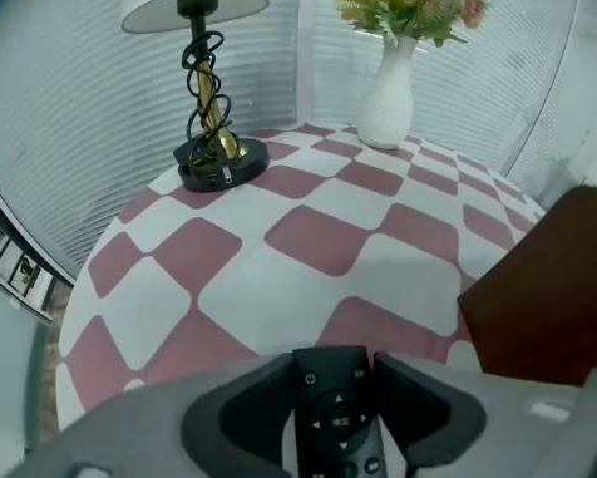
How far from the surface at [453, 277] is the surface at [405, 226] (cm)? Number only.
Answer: 7.0
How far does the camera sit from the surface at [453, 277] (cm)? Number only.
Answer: 12.8
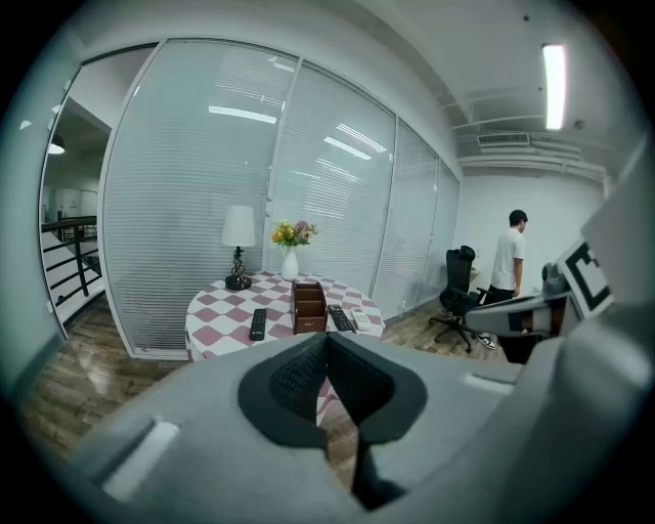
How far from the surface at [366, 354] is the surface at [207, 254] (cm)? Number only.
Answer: 100.8
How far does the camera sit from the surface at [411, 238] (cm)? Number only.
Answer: 173.8
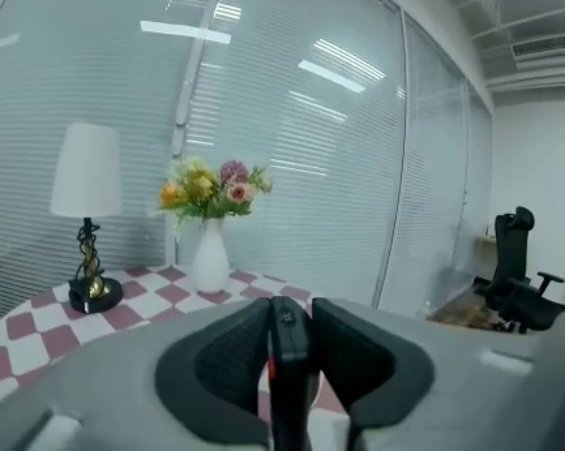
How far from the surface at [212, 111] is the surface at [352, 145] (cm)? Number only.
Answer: 60.7
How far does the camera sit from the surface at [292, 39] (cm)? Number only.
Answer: 59.6
